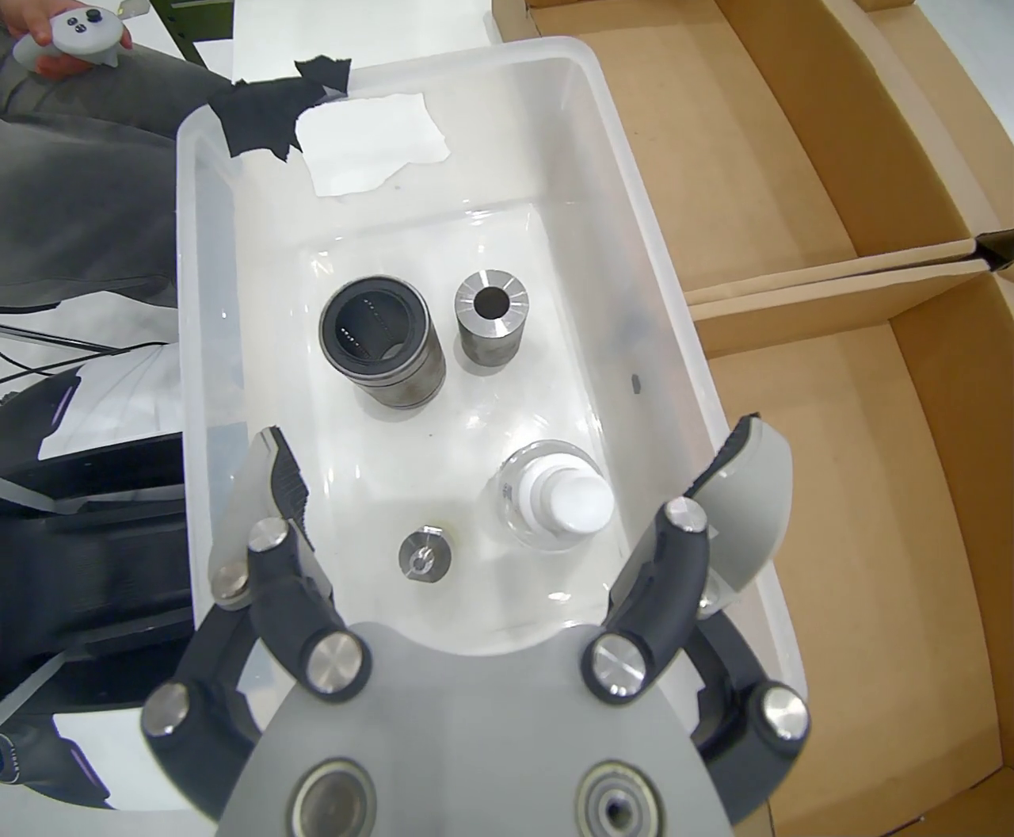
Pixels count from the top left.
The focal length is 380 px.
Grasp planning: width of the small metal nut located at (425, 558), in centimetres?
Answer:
roughly 2.4 centimetres
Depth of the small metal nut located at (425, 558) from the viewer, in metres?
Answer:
That's 0.172 metres.
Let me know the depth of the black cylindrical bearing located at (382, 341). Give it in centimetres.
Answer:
Close to 22.2 centimetres.
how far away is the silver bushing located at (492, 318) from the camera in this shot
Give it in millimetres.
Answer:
206 millimetres from the camera.
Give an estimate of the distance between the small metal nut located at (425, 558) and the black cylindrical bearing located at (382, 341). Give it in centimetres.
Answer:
I get 12.3 centimetres.
